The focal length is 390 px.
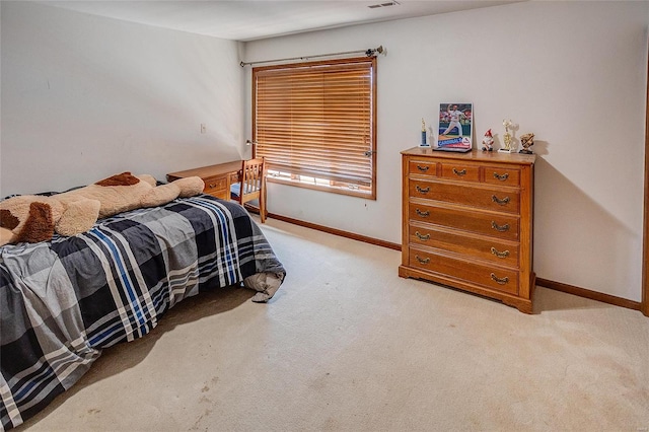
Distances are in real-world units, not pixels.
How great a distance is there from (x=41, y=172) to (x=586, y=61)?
4.27 meters

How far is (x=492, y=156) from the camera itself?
2904mm

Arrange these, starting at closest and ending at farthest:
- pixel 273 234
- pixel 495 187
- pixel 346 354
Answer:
1. pixel 346 354
2. pixel 495 187
3. pixel 273 234

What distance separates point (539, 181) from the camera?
3055 mm

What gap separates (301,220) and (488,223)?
244 cm

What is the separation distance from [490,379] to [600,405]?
0.49m

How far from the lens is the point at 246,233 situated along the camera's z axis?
3031mm

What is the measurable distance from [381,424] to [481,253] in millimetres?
1606

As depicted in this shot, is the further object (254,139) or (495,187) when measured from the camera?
(254,139)

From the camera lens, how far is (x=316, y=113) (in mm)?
4375

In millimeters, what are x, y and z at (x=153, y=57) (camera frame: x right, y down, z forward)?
(-1700, -1579, 3889)

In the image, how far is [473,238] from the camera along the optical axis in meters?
2.95

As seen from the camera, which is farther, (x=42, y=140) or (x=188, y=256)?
(x=42, y=140)

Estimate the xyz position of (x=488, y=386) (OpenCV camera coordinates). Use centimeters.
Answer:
(85, 89, 203)

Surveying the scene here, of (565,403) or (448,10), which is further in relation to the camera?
(448,10)

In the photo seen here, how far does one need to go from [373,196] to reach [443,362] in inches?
83.9

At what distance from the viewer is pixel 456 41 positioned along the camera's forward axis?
329cm

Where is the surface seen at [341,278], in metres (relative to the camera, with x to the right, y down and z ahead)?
(0.14, 0.53, 3.35)

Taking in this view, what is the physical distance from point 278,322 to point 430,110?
2301 millimetres

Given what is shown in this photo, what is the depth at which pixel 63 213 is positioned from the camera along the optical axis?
250cm

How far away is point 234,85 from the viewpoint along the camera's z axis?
16.0ft

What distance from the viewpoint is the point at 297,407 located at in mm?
1912

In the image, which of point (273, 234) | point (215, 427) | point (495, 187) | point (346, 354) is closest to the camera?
point (215, 427)
